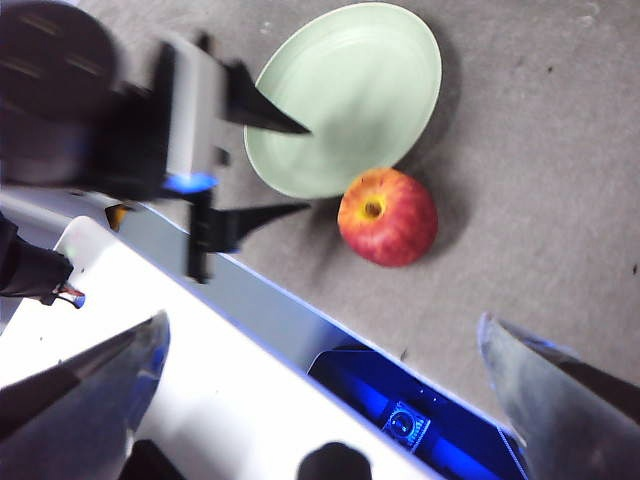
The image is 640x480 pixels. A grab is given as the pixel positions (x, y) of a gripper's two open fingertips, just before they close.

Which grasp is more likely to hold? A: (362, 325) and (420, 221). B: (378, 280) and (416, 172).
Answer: B

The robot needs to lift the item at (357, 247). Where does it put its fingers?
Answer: [[348, 263], [436, 180]]

